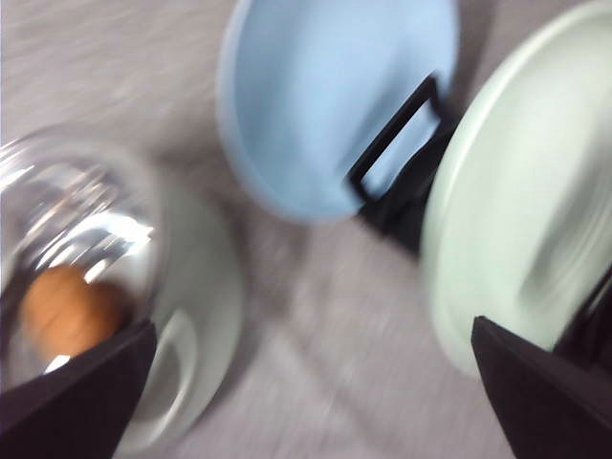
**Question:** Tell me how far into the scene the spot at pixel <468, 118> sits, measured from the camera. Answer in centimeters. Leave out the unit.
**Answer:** 19.1

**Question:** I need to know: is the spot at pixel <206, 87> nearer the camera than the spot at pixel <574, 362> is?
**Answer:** Nope.

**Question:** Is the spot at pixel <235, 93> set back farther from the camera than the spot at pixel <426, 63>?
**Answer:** Nope.

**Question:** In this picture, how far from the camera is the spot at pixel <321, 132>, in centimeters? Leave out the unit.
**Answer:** 33.3

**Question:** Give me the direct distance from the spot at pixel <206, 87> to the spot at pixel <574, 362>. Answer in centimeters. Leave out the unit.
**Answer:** 44.1

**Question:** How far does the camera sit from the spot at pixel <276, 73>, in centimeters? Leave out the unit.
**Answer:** 29.0

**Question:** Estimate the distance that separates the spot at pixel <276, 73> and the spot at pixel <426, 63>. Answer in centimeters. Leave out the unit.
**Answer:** 12.5

